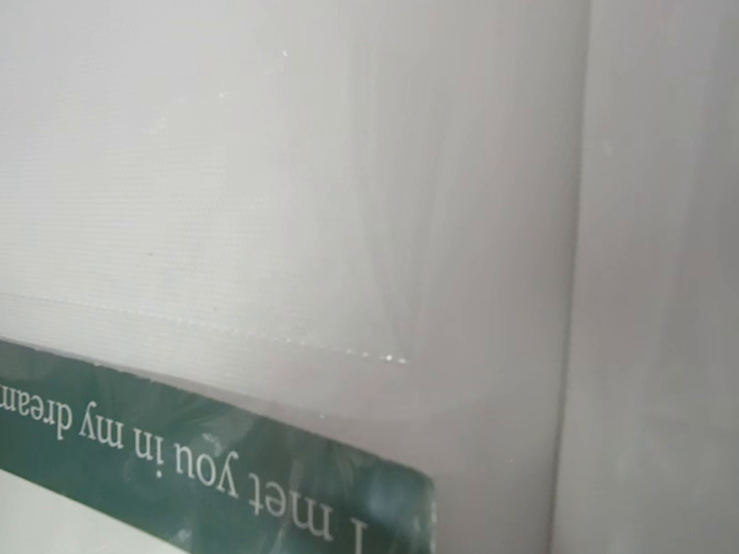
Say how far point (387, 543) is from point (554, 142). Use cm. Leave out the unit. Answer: 7.3
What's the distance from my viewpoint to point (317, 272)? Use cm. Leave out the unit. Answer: 11.8
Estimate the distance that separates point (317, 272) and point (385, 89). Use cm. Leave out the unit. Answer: 3.3
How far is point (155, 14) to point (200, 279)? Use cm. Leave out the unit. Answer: 5.6
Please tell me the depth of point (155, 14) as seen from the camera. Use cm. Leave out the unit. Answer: 12.8
